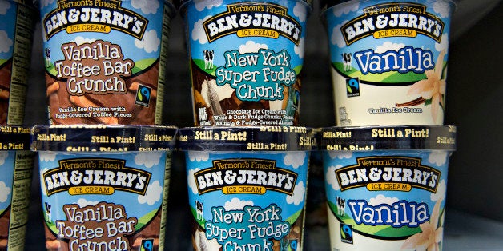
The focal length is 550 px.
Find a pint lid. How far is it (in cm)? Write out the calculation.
Pixel: (102, 137)
Edge pixels: (33, 137), (174, 137)
Apparent size = 174 - 33 = 141 px
Physical size ≈ 9.8 cm
Distance = focal length · physical size / apparent size = 550 · 9.8 / 141 = 38.2 cm
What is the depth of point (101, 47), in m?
0.398
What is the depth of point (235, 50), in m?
0.406
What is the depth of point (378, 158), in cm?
40.0
